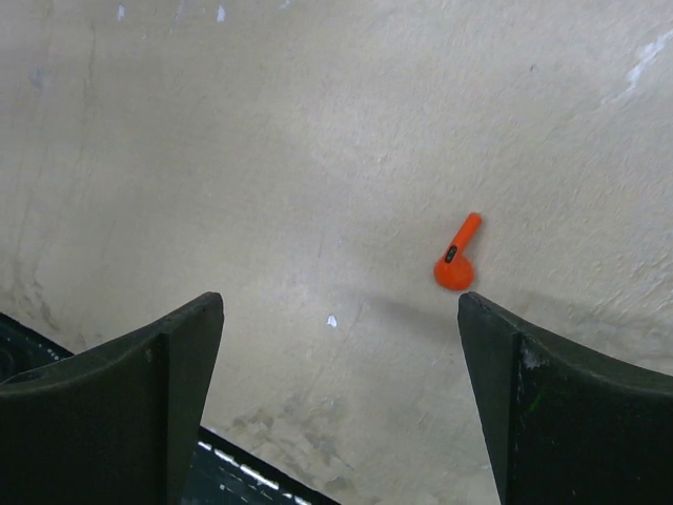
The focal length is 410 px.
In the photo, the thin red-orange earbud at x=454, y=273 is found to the right of the gripper.
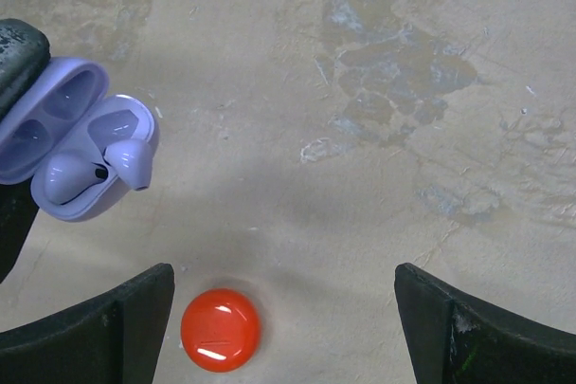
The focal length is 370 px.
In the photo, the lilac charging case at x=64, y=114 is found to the left of the gripper.
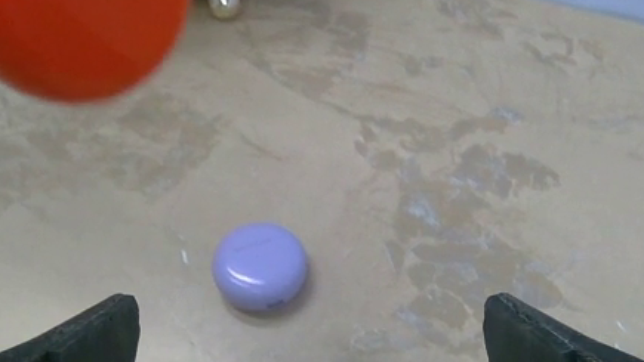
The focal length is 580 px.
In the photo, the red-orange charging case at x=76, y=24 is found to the left of the gripper.
